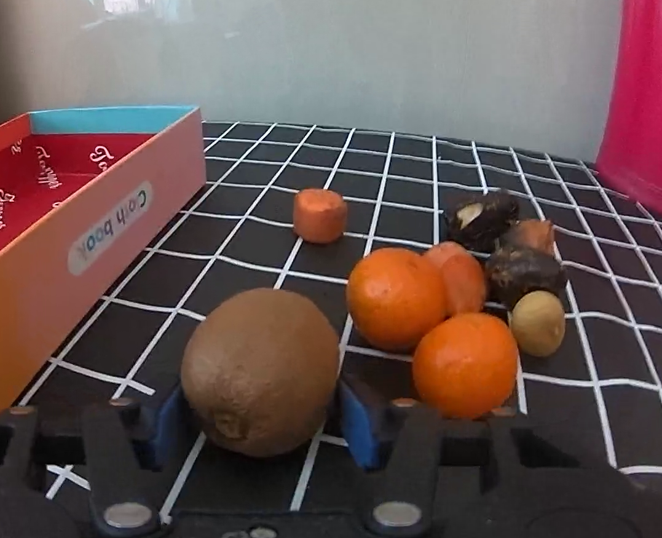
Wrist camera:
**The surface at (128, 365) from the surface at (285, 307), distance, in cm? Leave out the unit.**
8.3

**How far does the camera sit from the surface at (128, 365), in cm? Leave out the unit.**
17.4

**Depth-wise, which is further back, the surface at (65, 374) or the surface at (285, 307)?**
surface at (65, 374)

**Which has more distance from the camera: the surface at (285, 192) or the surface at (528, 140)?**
surface at (528, 140)

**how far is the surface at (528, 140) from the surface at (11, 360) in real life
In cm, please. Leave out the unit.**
48.0

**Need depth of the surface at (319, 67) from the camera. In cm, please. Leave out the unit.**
44.6

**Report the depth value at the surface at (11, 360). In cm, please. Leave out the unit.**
14.6

